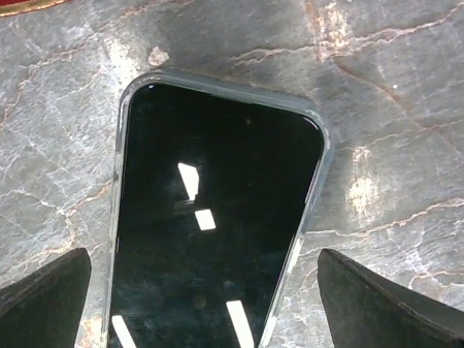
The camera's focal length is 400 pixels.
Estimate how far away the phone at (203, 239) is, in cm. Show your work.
Actual span ≈ 7.3 cm
Edge pixels: (112, 219), (293, 259)
Apparent span = √((293 - 112)² + (259 - 219)²) = 185 px
Distance from the camera = focal length × actual span / apparent span = 400 × 7.3 / 185 = 15.8 cm
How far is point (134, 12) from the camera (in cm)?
13.6
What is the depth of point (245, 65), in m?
0.14
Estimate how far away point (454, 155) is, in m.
0.14
